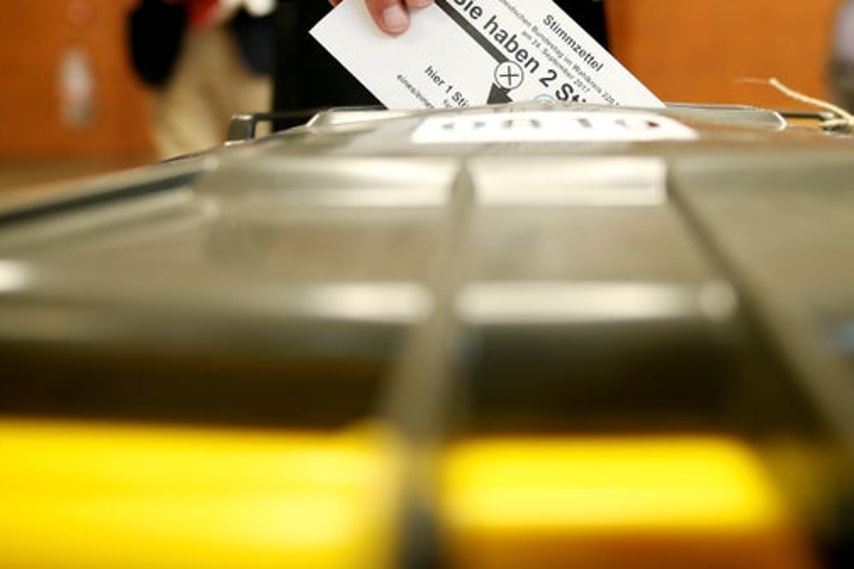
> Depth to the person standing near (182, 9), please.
The depth of the person standing near (182, 9) is 2.44 m.
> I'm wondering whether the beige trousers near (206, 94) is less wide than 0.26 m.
no
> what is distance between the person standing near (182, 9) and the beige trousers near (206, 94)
Measured in 3D, the distance from the person standing near (182, 9) to the beige trousers near (206, 94) is 0.23 m.
